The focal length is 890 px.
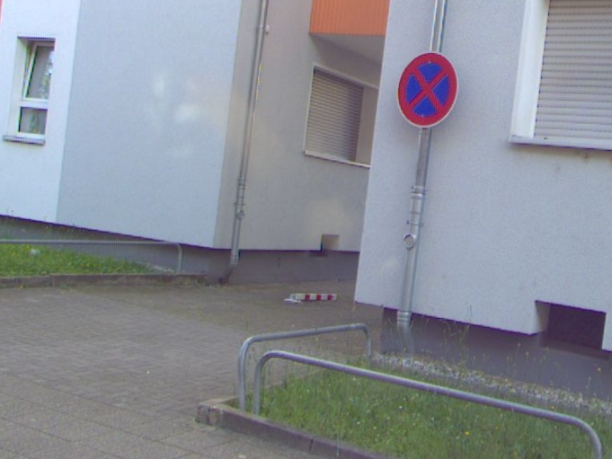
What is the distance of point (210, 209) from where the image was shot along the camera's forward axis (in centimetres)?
1222

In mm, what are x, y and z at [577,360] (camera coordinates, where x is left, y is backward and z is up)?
(-2067, -6526, -960)

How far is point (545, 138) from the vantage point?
691cm

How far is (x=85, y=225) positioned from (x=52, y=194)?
2.66 feet

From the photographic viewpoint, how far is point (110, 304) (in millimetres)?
9852

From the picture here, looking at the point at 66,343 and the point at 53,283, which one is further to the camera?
the point at 53,283

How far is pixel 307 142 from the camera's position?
14.2 m

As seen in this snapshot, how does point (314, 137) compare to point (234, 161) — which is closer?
point (234, 161)

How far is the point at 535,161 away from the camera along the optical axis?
667 centimetres

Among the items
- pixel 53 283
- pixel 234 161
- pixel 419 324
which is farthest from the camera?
pixel 234 161

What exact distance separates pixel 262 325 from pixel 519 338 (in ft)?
11.4

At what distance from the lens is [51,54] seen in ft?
48.0

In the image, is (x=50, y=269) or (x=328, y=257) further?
(x=328, y=257)

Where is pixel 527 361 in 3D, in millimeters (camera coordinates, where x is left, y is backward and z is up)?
(-1753, -6804, -1005)

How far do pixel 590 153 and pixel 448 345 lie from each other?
194 cm

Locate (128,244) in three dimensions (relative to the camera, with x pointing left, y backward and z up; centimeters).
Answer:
(217, -1152, -18)

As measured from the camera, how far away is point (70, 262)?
11482 millimetres

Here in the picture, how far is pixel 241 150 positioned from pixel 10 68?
4.35 m

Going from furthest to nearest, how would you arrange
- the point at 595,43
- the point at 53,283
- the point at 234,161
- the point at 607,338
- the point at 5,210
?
the point at 5,210 > the point at 234,161 > the point at 53,283 > the point at 595,43 > the point at 607,338

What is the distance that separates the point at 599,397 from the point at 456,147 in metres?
2.20

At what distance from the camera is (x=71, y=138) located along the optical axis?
1364 centimetres

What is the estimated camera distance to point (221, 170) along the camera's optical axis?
478 inches

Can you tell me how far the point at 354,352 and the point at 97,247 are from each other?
4.16m
